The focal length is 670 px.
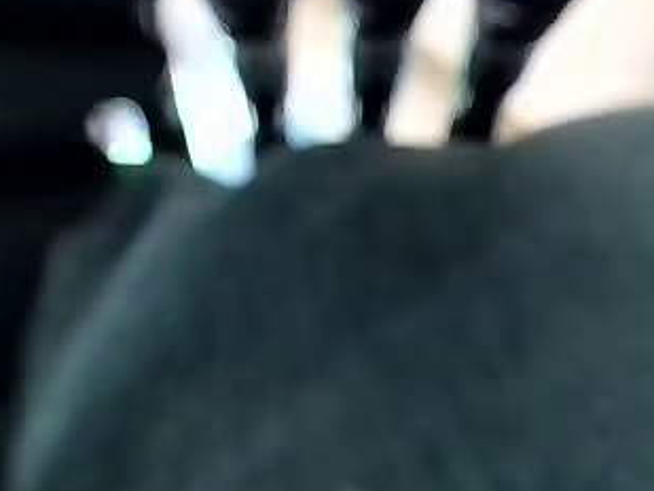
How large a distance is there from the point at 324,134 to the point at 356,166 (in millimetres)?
13

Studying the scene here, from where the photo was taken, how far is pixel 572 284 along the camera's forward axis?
0.273 ft

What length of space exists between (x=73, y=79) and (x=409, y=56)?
67 millimetres

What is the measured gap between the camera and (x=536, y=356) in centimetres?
7.7

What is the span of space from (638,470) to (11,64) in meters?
0.069

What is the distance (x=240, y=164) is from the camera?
108 millimetres

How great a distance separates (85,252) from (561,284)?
0.224ft

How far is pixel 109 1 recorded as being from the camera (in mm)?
57

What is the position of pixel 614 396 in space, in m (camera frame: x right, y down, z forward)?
(0.032, 0.017, 0.072)

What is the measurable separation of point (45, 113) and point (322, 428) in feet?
0.142

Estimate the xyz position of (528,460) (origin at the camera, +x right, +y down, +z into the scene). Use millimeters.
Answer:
(21, 23, 69)

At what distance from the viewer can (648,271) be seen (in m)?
0.082

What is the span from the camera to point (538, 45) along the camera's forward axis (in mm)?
122

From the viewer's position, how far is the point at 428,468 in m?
0.070

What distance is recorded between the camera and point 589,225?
8.8 centimetres

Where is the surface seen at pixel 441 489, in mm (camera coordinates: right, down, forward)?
(12, 26, 68)

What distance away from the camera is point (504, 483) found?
0.068 metres
